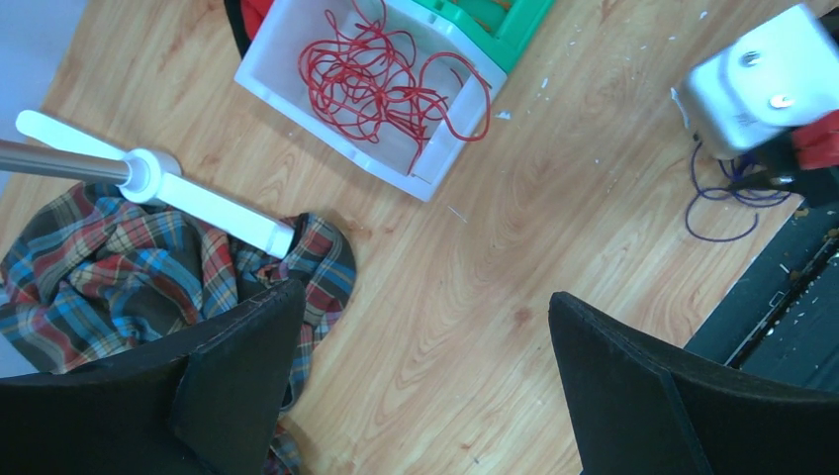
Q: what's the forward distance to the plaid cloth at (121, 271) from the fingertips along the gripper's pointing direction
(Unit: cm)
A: About 14.4 centimeters.
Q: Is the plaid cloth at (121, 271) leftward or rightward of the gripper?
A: Left.
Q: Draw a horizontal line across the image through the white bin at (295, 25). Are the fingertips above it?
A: No.
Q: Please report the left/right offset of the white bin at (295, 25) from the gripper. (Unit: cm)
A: Left 11.2 centimeters.
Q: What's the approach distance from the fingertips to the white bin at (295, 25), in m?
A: About 0.274 meters.
